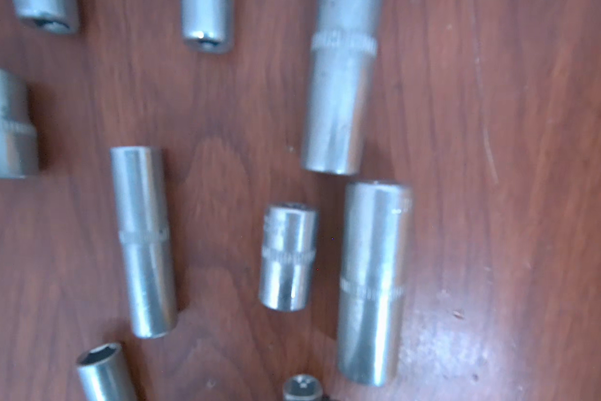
Hit the slim socket at (137,178) from its right side, as seen in the image: would it move toward the picture's middle? Answer: no
Shifting the long socket at (378,202) which way, right or left in the camera view, would widen the horizontal gap between it and the slim socket at (137,178)? Answer: right
